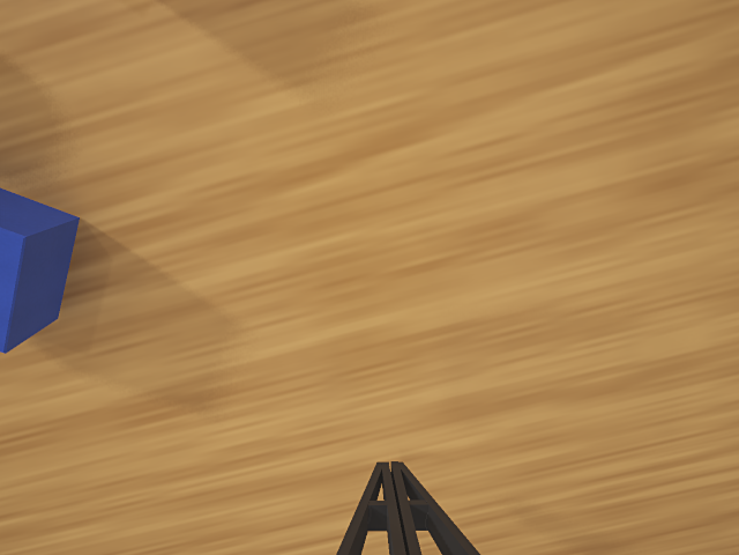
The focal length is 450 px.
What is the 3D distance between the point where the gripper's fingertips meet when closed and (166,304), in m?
0.09

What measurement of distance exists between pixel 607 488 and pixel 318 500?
115 mm

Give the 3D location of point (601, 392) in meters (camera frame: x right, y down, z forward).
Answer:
(0.084, 0.042, 0.163)

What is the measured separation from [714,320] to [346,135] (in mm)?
139

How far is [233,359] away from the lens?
155 mm

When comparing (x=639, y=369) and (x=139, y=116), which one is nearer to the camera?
(x=139, y=116)

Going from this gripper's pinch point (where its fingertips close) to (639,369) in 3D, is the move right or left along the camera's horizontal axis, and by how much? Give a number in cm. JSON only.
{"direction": "right", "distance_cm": 9.0}

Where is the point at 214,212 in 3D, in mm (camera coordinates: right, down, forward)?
(-48, -20, 138)

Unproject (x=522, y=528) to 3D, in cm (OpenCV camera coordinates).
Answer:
(6.3, 10.3, 18.4)

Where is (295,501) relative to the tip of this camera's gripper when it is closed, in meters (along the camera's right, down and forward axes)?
(-0.036, 0.027, 0.034)

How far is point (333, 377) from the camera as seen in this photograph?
0.520 feet

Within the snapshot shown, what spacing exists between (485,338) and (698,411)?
0.09m

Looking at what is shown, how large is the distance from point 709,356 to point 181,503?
0.20m

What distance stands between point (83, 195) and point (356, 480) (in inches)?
5.38

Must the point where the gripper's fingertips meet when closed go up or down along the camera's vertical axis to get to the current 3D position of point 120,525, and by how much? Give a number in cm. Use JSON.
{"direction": "down", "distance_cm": 3.8}

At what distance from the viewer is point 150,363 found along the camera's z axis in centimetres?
15.5

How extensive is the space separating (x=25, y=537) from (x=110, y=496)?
4.2cm

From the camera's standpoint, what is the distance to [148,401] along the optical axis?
160 mm

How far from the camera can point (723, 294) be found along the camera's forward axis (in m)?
0.15

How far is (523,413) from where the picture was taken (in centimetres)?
16.5

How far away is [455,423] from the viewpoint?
0.17 metres

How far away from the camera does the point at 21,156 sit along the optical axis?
131mm

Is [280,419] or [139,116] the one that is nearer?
[139,116]

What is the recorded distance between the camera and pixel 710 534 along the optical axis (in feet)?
0.62
